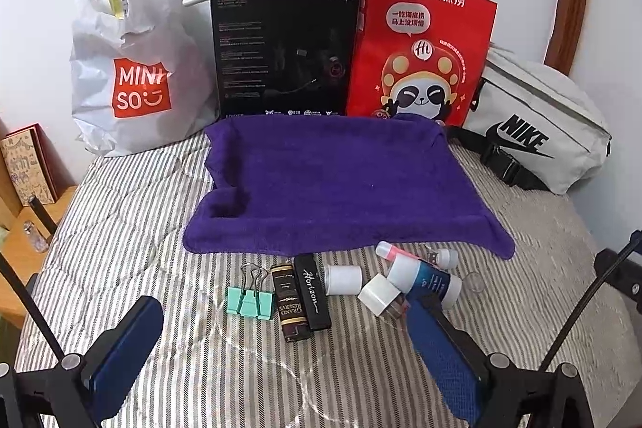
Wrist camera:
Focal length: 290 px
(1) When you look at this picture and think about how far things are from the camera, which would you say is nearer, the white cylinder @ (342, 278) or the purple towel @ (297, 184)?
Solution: the white cylinder
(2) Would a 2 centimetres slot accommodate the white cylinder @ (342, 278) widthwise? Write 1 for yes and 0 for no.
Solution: 0
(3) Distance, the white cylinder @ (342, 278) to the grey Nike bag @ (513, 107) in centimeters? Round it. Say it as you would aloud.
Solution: forty-four centimetres
